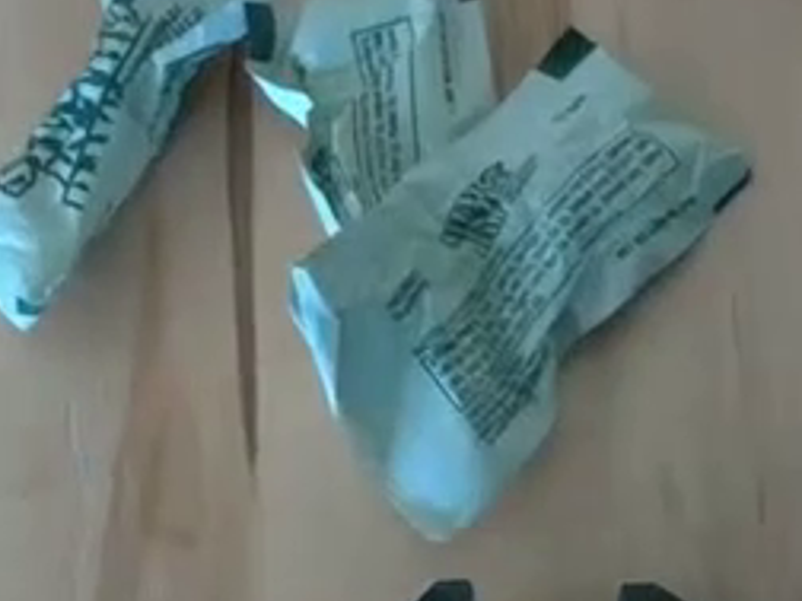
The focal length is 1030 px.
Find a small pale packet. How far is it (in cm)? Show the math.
Location: (377, 77)
Edges: (301, 123), (486, 39)
Apparent size = √((486 − 301)² + (123 − 39)²) = 203 px
True size ≈ 2.5 cm
Distance from the camera = focal length × true size / apparent size = 1030 × 2.5 / 203 = 12.7 cm
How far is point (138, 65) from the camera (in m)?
0.131
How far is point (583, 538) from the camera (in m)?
0.114
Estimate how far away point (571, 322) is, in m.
0.115
